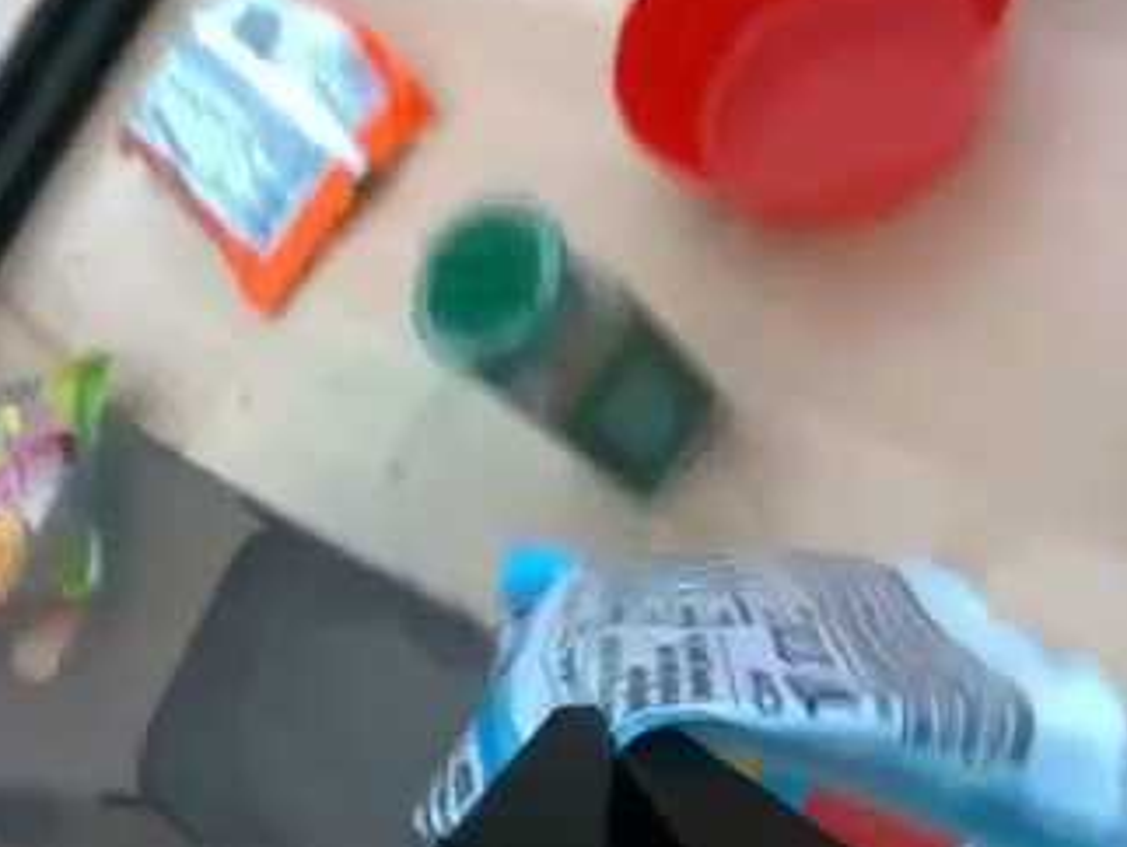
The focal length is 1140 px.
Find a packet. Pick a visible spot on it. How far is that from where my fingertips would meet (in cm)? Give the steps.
Where the fingertips would meet: at (599, 750), depth ≈ 10.9 cm
Packet: at (285, 110), depth ≈ 46.8 cm
Forward = object depth − fingertip depth = 46.8 − 10.9 = 35.9 cm
Right of the fingertips ≈ -9.5 cm
Down from the fingertips ≈ -20.4 cm
Total distance = √(forward² + right² + down²) = √(35.9² + (-9.5)² + (-20.4)²) = 42.4 cm
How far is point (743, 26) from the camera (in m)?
0.383
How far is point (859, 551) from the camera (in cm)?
32.4
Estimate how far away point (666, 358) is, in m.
0.316
